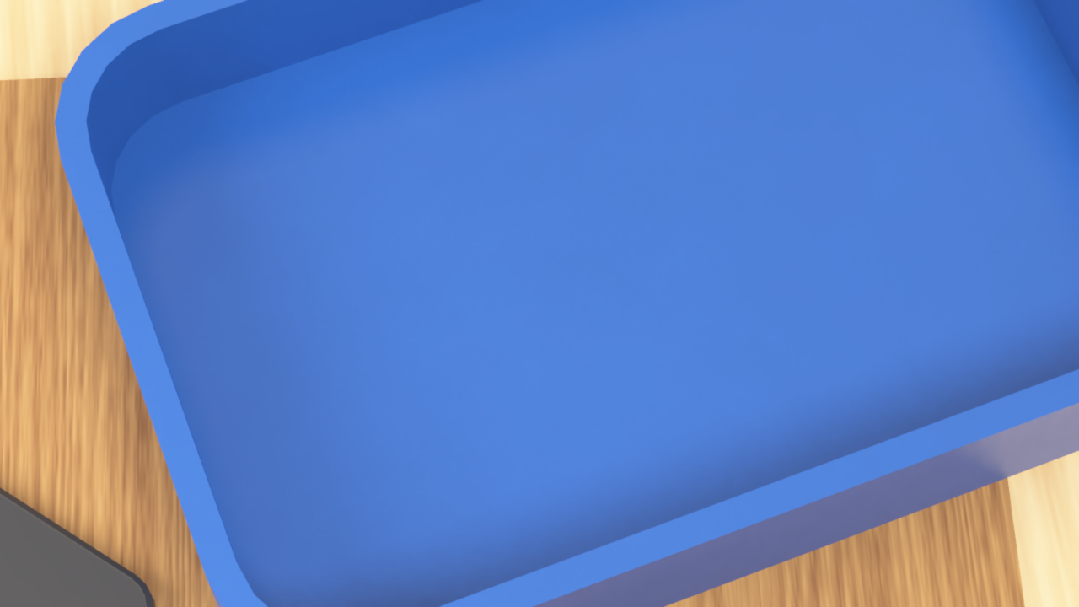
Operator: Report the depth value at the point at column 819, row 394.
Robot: Approximately 0.639 m
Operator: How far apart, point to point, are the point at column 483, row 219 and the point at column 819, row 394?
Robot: Approximately 0.097 m
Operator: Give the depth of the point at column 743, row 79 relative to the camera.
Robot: Approximately 0.673 m
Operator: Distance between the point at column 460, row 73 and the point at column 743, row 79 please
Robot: Approximately 0.074 m
